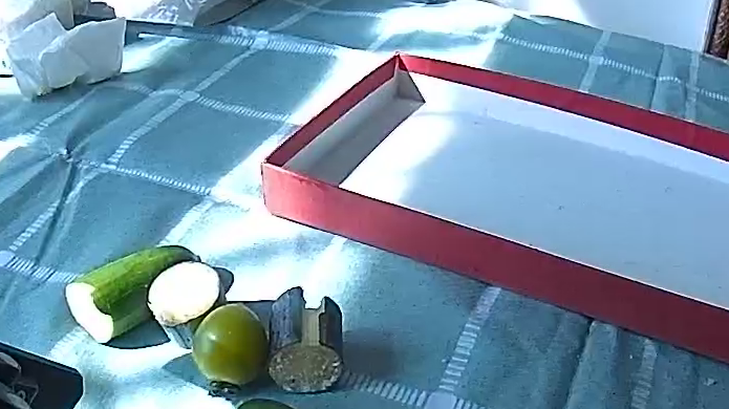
### Would the green tomato at (x=228, y=349) go between two walls 50 millimetres apart?
A: Yes
B: No
A

### Who is nearer to the camera, the red-rimmed white tray or the green tomato at (x=228, y=349)?
A: the green tomato
B: the red-rimmed white tray
A

